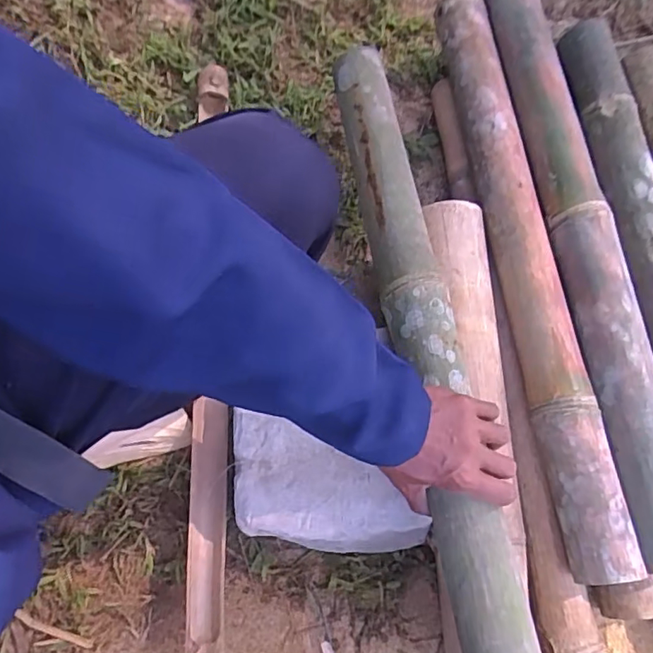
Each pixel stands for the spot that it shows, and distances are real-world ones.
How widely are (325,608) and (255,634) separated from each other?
7.9 centimetres

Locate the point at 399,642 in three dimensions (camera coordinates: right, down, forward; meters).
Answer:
(0.076, 0.325, 0.561)

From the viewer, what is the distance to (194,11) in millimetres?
847

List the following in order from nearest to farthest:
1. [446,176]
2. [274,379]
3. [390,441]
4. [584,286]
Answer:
[274,379] → [390,441] → [584,286] → [446,176]

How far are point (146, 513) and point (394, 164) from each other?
1.528 ft

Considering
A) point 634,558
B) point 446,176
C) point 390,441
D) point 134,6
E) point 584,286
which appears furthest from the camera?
point 134,6

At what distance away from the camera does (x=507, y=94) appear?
0.622 m

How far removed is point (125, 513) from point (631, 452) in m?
0.522

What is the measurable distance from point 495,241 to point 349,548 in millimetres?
369

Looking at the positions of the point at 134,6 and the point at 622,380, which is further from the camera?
the point at 134,6

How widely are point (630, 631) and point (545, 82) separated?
0.586 meters

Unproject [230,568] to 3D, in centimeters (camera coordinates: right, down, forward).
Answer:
(-10.5, 26.5, 59.4)

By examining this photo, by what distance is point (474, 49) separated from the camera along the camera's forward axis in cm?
66.1

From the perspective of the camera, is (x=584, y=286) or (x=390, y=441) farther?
(x=584, y=286)

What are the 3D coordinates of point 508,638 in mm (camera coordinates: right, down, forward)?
(140, 240, 420)

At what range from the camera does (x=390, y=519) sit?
0.522 meters

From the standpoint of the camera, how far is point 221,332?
11.65 inches

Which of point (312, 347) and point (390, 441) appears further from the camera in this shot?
point (390, 441)

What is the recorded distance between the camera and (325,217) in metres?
0.403

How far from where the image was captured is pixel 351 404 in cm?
39.3

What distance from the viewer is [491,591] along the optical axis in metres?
0.435

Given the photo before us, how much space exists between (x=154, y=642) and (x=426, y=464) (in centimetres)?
36.7

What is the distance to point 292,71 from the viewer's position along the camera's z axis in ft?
2.645
